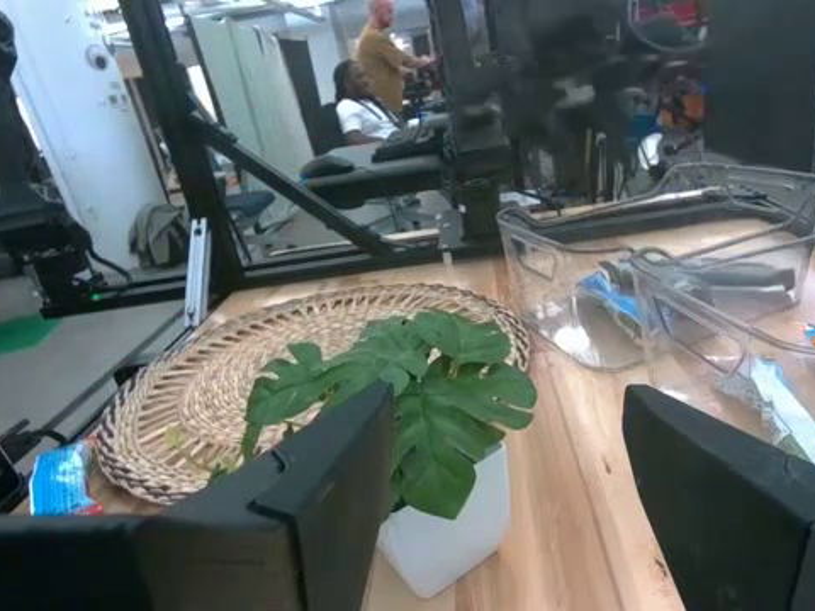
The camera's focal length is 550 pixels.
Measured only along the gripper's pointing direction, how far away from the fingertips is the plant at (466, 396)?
The plant at (466, 396): 10.6 centimetres.
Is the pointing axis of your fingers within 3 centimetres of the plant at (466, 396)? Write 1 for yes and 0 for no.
0
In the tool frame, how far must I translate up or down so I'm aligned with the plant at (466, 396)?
Move 5.9 centimetres down.
